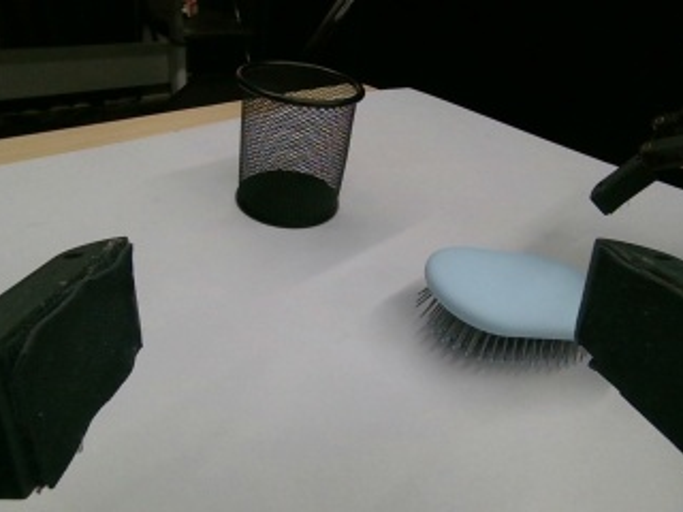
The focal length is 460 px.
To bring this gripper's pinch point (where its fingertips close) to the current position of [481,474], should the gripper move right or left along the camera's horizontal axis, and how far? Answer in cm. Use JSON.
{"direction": "right", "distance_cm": 5.7}

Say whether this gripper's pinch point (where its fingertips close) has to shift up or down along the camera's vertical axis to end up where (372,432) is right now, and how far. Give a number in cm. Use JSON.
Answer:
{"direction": "down", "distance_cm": 7.6}

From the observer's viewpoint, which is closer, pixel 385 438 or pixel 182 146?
pixel 385 438

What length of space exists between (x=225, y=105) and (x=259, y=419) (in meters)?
0.481

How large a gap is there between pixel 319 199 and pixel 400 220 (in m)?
0.077

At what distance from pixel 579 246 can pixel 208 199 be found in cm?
30.8

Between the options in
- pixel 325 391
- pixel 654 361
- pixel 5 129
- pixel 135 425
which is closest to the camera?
pixel 654 361

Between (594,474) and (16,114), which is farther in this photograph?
(16,114)

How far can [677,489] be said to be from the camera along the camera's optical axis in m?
0.221

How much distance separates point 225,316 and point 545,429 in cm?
18.1

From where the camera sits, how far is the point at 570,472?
8.63 inches

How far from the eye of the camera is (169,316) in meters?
0.259

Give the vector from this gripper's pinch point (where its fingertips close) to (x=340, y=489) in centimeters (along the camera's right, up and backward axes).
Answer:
(-0.7, -9.1, -8.1)

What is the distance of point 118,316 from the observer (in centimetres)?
7.7

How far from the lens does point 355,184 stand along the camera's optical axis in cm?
42.1

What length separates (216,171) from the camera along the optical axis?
402 mm

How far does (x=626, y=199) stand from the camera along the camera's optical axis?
0.326 m

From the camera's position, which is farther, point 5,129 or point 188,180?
point 5,129

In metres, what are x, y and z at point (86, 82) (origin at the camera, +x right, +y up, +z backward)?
(-0.878, 0.598, -1.557)

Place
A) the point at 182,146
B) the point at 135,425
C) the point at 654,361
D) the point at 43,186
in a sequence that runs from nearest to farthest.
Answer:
the point at 654,361 → the point at 135,425 → the point at 43,186 → the point at 182,146

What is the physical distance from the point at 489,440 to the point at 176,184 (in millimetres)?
296

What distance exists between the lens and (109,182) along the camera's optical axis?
36.3cm

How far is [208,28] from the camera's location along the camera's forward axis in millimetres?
1868

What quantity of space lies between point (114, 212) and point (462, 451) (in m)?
0.278

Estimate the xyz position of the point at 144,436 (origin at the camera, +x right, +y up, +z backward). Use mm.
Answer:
(-87, -79, -200)

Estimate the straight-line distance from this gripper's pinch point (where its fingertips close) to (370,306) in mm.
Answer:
181

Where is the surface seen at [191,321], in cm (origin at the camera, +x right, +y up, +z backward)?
(-8.5, -3.7, -25.8)
